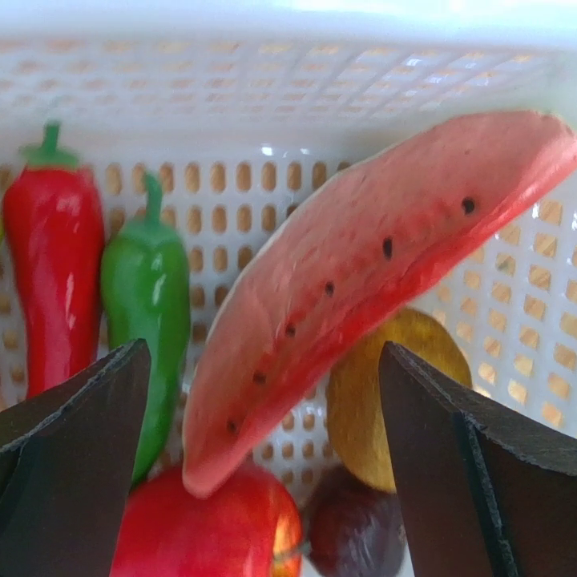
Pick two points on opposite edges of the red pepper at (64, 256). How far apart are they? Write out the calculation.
Actual size ≈ 2.9 cm
Edges: (14, 263), (102, 251)
Apparent size = √((102 − 14)² + (263 − 251)²) = 89 px
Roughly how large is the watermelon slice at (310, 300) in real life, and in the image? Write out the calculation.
Actual size ≈ 13.8 cm
Edges: (186, 411), (523, 111)
Apparent size = √((523 − 186)² + (411 − 111)²) = 451 px
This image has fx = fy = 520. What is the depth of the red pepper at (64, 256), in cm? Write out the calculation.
Depth = focal length × actual size / apparent size = 520 × 2.9 / 89 = 16.9 cm
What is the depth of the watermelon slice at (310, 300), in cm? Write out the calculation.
Depth = focal length × actual size / apparent size = 520 × 13.8 / 451 = 15.9 cm
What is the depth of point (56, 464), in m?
0.084
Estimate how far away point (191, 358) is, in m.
0.212
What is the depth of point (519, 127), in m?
0.131
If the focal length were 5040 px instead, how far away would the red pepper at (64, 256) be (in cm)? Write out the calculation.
Depth = focal length × actual size / apparent size = 5040 × 2.9 / 89 = 164.2 cm
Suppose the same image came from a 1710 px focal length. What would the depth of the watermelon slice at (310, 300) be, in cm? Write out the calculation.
Depth = focal length × actual size / apparent size = 1710 × 13.8 / 451 = 52.3 cm
